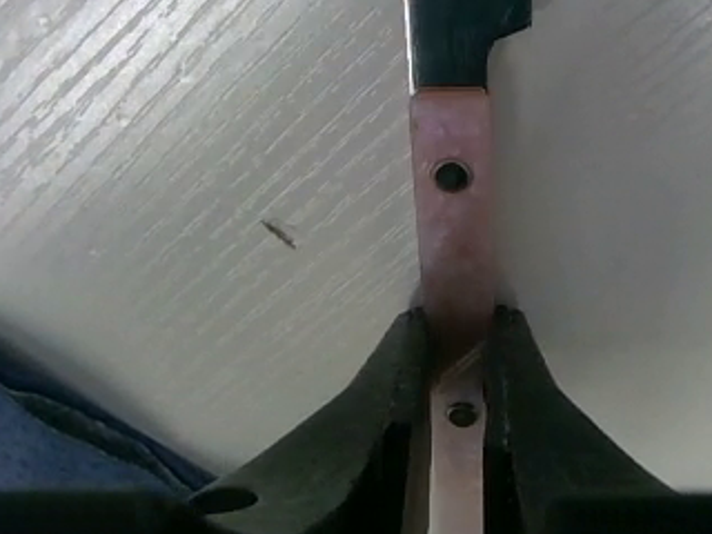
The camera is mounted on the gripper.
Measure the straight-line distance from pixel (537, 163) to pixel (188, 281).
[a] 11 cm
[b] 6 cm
b
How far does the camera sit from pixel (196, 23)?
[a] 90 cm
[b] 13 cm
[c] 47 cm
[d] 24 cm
b
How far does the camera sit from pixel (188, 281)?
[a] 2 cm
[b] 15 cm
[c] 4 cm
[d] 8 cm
b
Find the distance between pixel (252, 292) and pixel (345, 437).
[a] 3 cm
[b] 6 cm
b
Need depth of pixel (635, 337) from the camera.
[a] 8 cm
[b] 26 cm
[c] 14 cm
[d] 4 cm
c
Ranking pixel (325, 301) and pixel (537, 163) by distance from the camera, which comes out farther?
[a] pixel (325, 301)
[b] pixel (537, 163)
a
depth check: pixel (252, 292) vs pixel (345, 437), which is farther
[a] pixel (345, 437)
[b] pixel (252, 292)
b
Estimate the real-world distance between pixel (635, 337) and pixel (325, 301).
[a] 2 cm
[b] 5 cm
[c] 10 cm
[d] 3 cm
b
